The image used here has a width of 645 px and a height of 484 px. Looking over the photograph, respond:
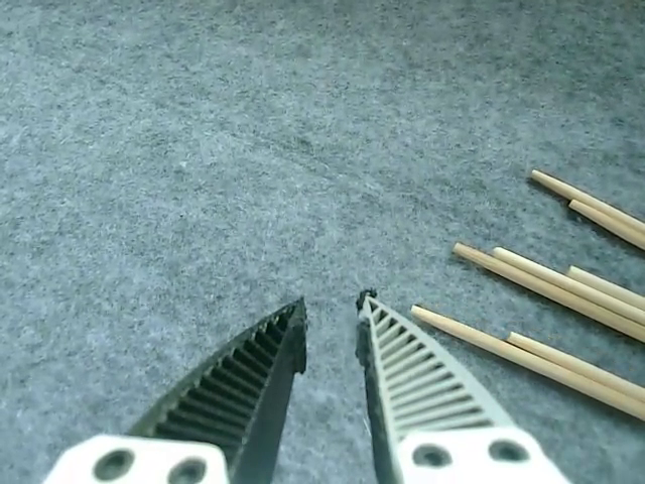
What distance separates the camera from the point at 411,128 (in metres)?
0.228

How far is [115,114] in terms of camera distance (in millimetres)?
236

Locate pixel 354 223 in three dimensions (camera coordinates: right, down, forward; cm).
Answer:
(1.4, -0.8, 20.2)

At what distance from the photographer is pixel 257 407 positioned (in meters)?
0.093

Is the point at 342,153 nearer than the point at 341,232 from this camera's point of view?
No

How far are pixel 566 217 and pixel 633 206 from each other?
0.104 feet

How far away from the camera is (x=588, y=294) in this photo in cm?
17.9

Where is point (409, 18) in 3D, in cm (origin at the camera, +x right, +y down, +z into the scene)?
(5.2, -13.1, 26.9)

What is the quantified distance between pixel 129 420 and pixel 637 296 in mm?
198

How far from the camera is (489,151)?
0.220 meters

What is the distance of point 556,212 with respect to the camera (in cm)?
20.3

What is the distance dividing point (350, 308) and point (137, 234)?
3.90 inches

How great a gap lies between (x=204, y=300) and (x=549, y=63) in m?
0.220

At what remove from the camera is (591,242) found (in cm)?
19.6

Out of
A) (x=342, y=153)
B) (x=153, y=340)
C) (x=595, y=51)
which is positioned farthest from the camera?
(x=595, y=51)

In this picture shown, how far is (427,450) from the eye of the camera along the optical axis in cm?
7.3

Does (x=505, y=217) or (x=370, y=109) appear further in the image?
(x=370, y=109)

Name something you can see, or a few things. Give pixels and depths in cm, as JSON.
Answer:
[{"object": "loose chopsticks", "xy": [544, 292], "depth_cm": 18.2}]
